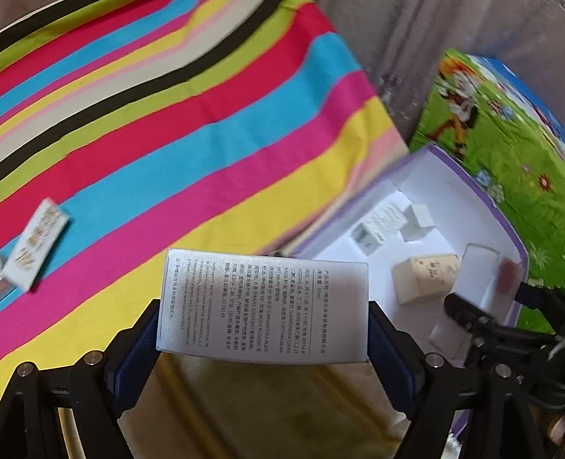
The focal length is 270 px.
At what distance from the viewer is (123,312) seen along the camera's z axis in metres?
0.17

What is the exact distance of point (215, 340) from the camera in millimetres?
87

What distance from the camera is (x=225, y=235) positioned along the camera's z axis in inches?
8.36

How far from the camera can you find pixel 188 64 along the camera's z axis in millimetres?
330

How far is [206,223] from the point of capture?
0.21m

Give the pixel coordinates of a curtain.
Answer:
(421, 12)

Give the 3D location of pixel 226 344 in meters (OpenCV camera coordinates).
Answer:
(-0.019, 0.040, 0.087)

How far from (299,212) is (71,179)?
0.759 ft

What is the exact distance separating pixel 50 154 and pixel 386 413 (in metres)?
0.39

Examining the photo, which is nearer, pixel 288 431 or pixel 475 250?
pixel 288 431

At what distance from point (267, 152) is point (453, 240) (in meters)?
0.34

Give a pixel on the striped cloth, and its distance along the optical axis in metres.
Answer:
(162, 135), 0.255 metres

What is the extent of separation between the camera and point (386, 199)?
0.41 meters

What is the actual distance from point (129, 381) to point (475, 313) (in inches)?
7.49

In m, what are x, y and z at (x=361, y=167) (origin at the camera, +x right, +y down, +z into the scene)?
(0.077, -0.060, 0.249)

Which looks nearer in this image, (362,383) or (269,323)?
(269,323)

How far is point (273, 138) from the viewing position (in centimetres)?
27.4

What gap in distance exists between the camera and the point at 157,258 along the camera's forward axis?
0.628ft

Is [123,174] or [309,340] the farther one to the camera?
[123,174]
